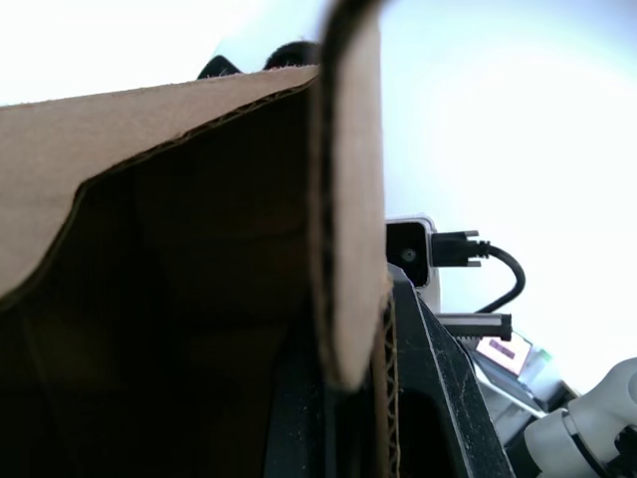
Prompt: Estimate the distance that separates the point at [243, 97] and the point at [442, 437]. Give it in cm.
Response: Approximately 5.9 centimetres

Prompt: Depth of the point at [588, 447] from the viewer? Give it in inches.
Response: Approximately 12.2 inches

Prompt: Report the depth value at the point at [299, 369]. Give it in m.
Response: Approximately 0.065 metres

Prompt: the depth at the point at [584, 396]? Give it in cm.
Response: Approximately 33.9 centimetres

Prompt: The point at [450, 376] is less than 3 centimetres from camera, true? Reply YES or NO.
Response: NO

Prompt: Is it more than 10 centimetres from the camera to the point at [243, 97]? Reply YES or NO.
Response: NO

